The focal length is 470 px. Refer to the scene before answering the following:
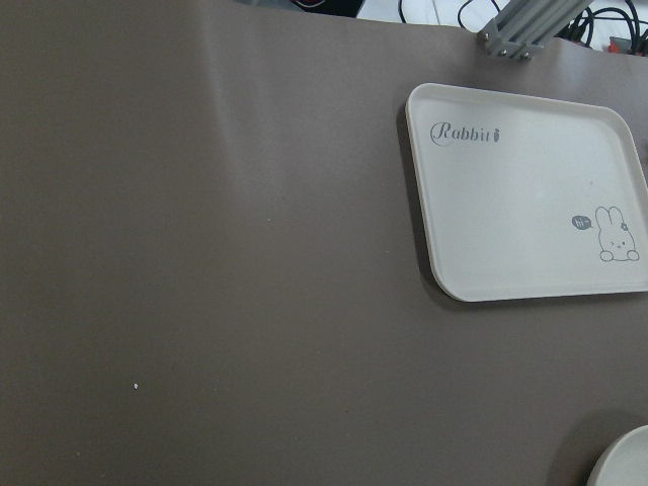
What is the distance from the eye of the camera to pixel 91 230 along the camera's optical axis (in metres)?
0.342

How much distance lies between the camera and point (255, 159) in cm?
40.1

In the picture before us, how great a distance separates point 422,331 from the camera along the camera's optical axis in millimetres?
410

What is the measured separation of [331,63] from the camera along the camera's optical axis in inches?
17.98

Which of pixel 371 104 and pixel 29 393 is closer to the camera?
pixel 29 393

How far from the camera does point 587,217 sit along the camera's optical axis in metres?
0.514

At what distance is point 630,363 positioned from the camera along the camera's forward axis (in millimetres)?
479

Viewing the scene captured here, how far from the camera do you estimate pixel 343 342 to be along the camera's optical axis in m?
0.383

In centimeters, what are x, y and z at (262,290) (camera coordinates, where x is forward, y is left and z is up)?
(37.2, 4.9, -3.5)

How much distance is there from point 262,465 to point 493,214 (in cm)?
31.4

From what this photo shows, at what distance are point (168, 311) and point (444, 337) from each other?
234 millimetres

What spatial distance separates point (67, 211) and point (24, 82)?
0.108 meters

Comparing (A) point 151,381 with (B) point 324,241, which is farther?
(B) point 324,241

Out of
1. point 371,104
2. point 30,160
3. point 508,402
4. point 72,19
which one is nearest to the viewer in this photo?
point 30,160

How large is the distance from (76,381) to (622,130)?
24.94 inches

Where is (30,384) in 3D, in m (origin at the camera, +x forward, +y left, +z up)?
(0.304, 0.190, -0.090)

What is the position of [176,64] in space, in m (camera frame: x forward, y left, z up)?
(0.401, 0.126, 0.154)

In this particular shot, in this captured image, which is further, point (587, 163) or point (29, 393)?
point (587, 163)

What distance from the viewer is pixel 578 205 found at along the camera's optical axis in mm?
514

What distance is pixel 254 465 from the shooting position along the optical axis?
1.100 ft

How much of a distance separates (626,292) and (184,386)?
1.502 ft

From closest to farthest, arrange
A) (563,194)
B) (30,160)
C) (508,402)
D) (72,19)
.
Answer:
(30,160), (72,19), (508,402), (563,194)

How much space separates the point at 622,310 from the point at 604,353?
0.187ft
